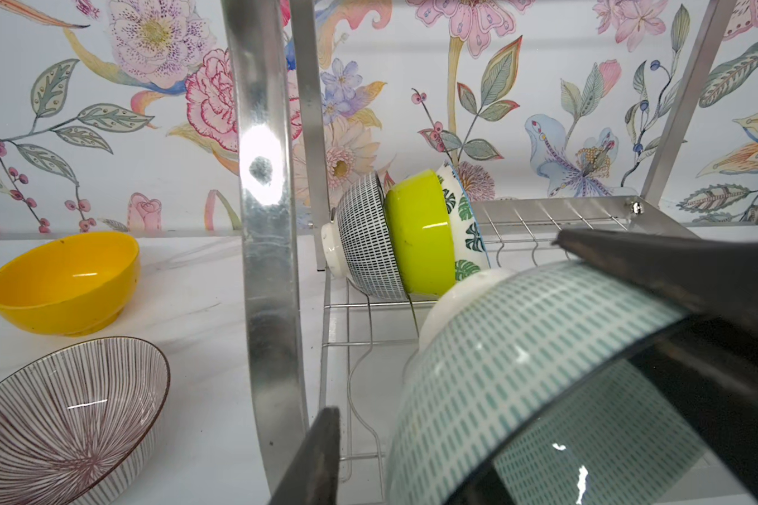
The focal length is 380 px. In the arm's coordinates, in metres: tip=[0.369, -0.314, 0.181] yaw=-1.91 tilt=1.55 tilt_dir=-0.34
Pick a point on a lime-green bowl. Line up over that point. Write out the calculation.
Lime-green bowl: pixel (415, 210)
Going straight down, the gripper lands at: (386, 434)
Offset right in the image: about 0.026 m
Offset up in the image: about 0.211 m
Image right, in the arm's axes = (cos(yaw), sin(yaw)) = (cos(-1.91), sin(-1.91)) = (-0.333, -0.943)
Image up, in the arm's axes = (-sin(yaw), cos(yaw)) = (0.943, -0.333)
Move = offset right * image right + offset up * image up = 0.026 * (-0.333, -0.943) + 0.211 * (0.943, -0.333) = (0.190, -0.095) m
Target = tip + move = (0.369, -0.314) + (0.190, -0.095) = (0.559, -0.409) m
Length of the move = sqrt(0.190^2 + (-0.095)^2) = 0.212 m
Lined up to begin with (within 0.02 m)? 0.212 >= 0.02, so no
